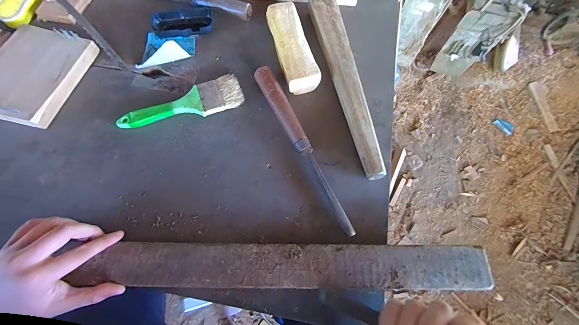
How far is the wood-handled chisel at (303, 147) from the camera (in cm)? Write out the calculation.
Opposite edges: (258, 68), (354, 236)
Actual size across the line of sight ≈ 29.7 cm
Apparent size = sqrt((354 - 258)^2 + (236 - 68)^2) = 193 px
Focal length ≈ 260 px
Distance = focal length * actual size / apparent size = 260 * 29.7 / 193 = 40.0 cm
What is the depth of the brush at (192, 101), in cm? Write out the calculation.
Opposite edges: (118, 127), (240, 84)
Actual size across the line of sight ≈ 21.3 cm
Apparent size = sqrt((240 - 118)^2 + (127 - 84)^2) = 129 px
Distance = focal length * actual size / apparent size = 260 * 21.3 / 129 = 42.9 cm
